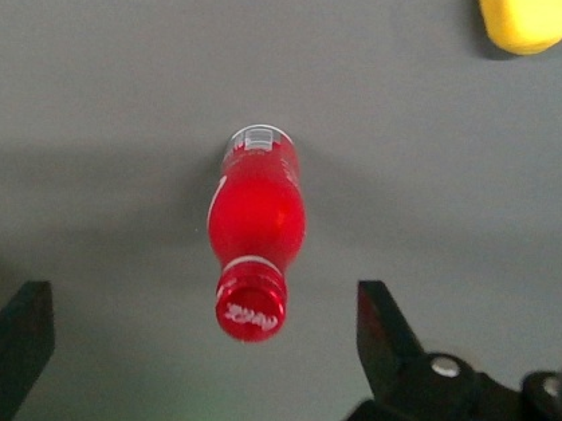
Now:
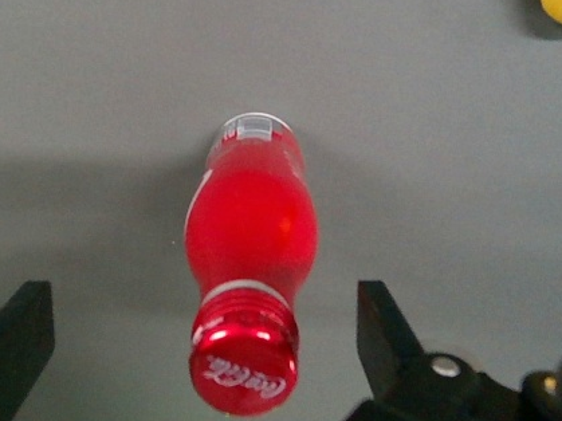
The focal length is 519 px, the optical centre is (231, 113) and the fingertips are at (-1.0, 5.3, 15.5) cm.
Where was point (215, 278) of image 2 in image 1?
[230, 254]
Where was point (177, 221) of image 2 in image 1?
[200, 215]
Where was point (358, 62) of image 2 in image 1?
[343, 80]
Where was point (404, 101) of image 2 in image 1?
[382, 112]
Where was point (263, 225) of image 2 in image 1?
[264, 217]
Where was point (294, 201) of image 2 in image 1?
[287, 199]
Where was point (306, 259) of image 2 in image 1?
[296, 242]
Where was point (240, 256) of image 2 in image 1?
[248, 239]
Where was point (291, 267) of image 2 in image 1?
[284, 247]
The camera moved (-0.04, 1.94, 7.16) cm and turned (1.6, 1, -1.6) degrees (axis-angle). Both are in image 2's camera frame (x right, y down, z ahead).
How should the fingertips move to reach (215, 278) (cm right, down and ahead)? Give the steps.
Same point in image 1: (230, 254)
Lens distortion: small
Corrected for the turn = (230, 254) rotated by (-1.6, -1, 1.6) degrees = (217, 270)
Disparity in y = 270 − 278 = -8 px, too small to triangulate
Estimated depth ≈ 15.7 cm
Right of the camera = (x − centre x) × depth ÷ focal length = (215 − 231) × 15.7 ÷ 519 = -0.5 cm
Down from the camera = (y − centre y) × depth ÷ focal length = (278 − 113) × 15.7 ÷ 519 = 5.0 cm
Offset = (right, down, depth) − fingertips = (-0.5, 5.0, 15.7) − (-1.0, 5.3, 15.5) = (0.5, -0.3, 0.2) cm
Between the fingers? yes
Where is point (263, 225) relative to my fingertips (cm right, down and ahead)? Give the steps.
Same point in image 1: (264, 217)
Lens distortion: small, but the parallax is too slight for a reliable depth
Estimated depth ≈ 16.5 cm
Right of the camera = (x − centre x) × depth ÷ focal length = (263 − 231) × 16.5 ÷ 519 = 1.0 cm
Down from the camera = (y − centre y) × depth ÷ focal length = (225 − 113) × 16.5 ÷ 519 = 3.6 cm
Offset = (right, down, depth) − fingertips = (1.0, 3.6, 16.5) − (-1.0, 5.3, 15.5) = (2.0, -1.7, 1.0) cm
Between the fingers? maybe
